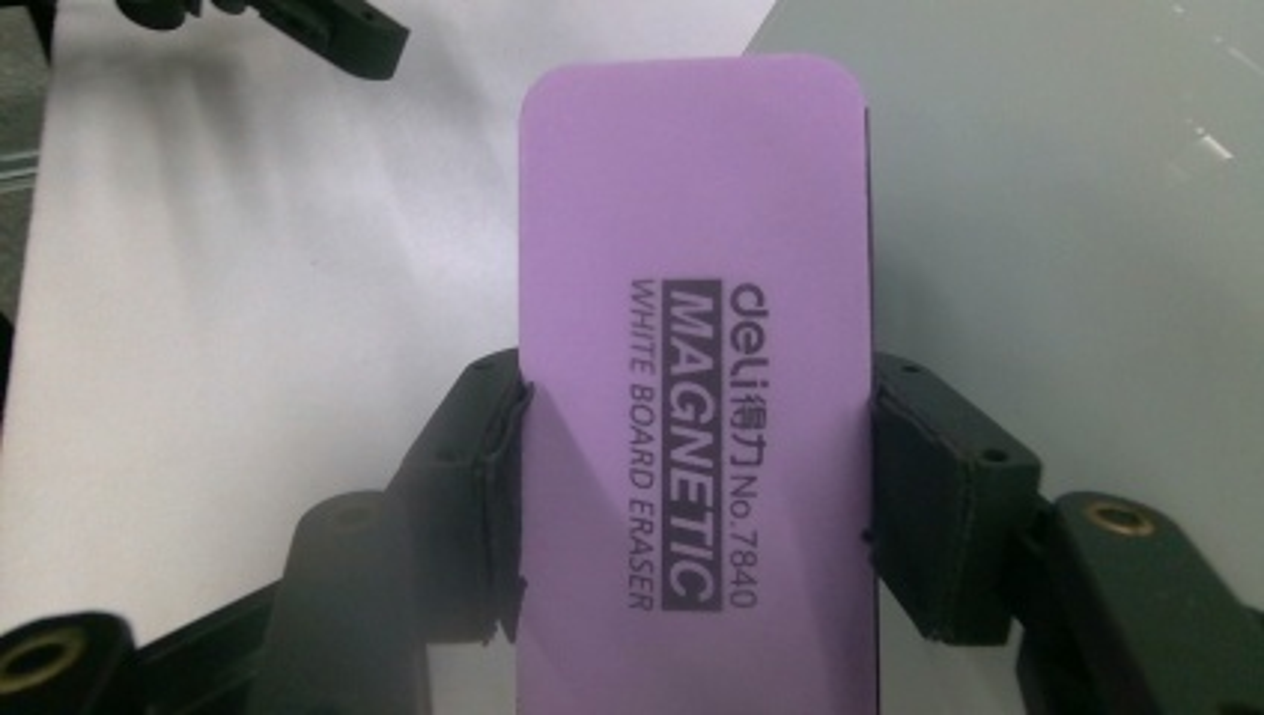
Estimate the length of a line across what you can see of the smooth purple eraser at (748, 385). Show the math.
True span ≈ 4.4 cm
Edges: (535, 385), (868, 385)
Span in pixels = 868 - 535 = 333 px
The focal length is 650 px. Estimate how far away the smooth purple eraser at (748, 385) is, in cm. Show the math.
Depth = focal length × true span / span in pixels = 650 × 4.4 / 333 = 8.6 cm
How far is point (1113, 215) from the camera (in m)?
0.10
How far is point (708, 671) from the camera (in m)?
0.09
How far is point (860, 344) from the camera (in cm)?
8.5
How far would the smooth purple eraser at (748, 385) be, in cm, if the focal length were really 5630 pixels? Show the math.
Depth = focal length × true span / span in pixels = 5630 × 4.4 / 333 = 74.4 cm
